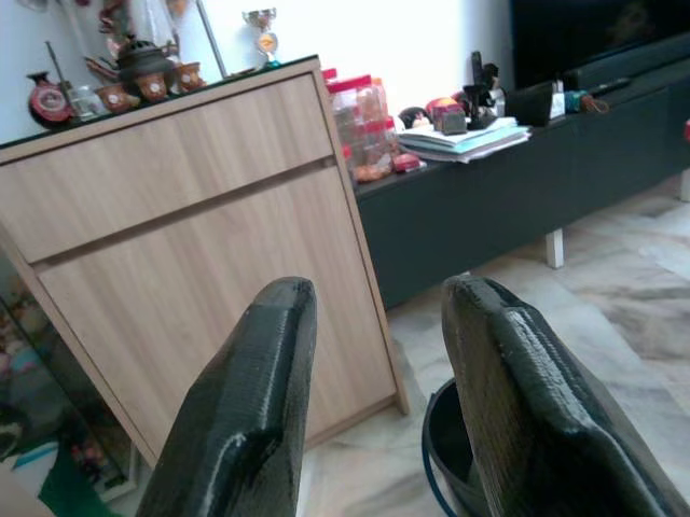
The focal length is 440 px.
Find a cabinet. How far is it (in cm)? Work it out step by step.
Pixel: (206, 248)
Endpoints: (54, 324), (365, 235)
Span in pixels = √((365 − 54)² + (324 − 235)²) = 323 px
Actual span ≈ 60.9 cm
Distance from the camera = focal length × actual span / span in pixels = 440 × 60.9 / 323 = 83.0 cm
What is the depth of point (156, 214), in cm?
78.8
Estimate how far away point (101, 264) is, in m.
0.782
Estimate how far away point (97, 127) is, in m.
0.710
